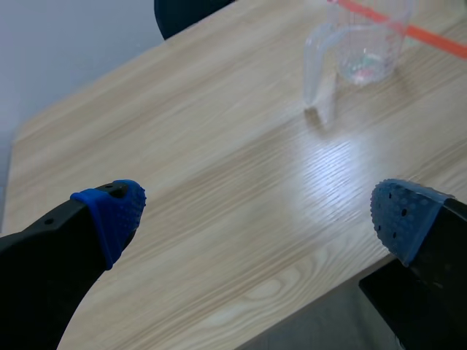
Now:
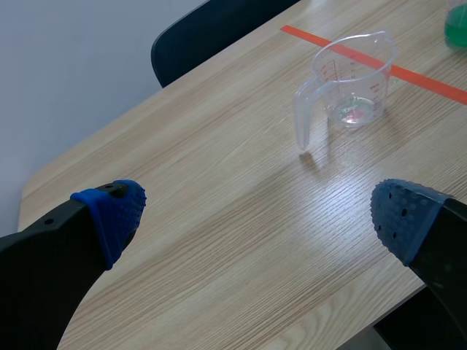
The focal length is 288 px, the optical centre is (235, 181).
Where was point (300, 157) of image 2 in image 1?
[305, 112]
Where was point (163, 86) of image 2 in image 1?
[165, 38]
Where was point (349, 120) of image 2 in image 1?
[358, 77]
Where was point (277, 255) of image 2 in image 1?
[276, 203]
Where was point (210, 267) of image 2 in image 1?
[207, 213]
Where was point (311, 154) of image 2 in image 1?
[317, 109]
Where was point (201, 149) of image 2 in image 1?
[203, 100]
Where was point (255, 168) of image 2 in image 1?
[258, 121]
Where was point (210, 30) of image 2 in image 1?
out of view
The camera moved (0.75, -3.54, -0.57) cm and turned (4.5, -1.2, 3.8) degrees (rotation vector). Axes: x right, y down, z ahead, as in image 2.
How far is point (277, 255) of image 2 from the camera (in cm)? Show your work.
Same point in image 1: (276, 203)
Lens distortion: small
Corrected for the turn = (276, 203) rotated by (-4.5, 1.2, -3.8) degrees = (285, 223)
Shift in y = 223 - 255 = -32 px
Pixels from centre = 223 - 181 = 42 px
Depth = (focal length * move down - pixels from centre * move ahead) / shift = (288 * (-3.54) - 42 * (-0.57)) / (-32) = (-1019.52 - (-23.94)) / (-32) = -995.58 / (-32) = 31.1 cm
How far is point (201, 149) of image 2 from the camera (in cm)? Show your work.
Same point in image 1: (203, 100)
Lens distortion: small
Corrected for the turn = (203, 100) rotated by (-4.5, 1.2, -3.8) degrees = (205, 126)
Shift in y = 126 - 149 = -23 px
Pixels from centre = 126 - 181 = -55 px
Depth = (focal length * move down - pixels from centre * move ahead) / shift = (288 * (-3.54) - (-55) * (-0.57)) / (-23) = (-1019.52 - 31.35) / (-23) = -1050.87 / (-23) = 45.7 cm
